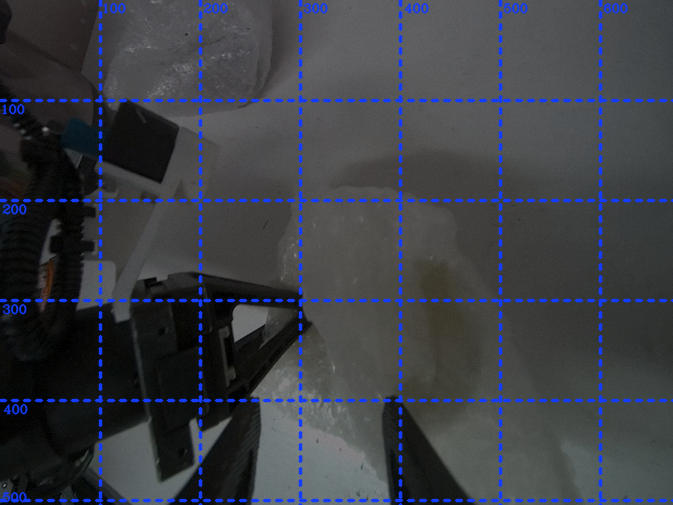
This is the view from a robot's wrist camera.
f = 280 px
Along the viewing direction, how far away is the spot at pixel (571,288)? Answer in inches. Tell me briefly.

The depth is 7.1 inches.

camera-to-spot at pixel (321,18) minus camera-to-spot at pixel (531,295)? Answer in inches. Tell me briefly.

Roughly 3.6 inches.

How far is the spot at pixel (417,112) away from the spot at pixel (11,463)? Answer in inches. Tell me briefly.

The distance is about 11.2 inches.

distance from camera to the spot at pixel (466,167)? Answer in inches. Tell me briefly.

Roughly 8.3 inches from the viewpoint.

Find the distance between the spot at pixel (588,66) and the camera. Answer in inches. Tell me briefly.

It's roughly 7.7 inches from the lens.

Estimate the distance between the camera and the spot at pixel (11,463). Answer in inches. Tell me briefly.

The camera is 3.7 inches from the spot at pixel (11,463).

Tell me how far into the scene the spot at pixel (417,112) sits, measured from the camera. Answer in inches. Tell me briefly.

9.1 inches or so.

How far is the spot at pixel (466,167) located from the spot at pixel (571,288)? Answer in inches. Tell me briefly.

3.8 inches

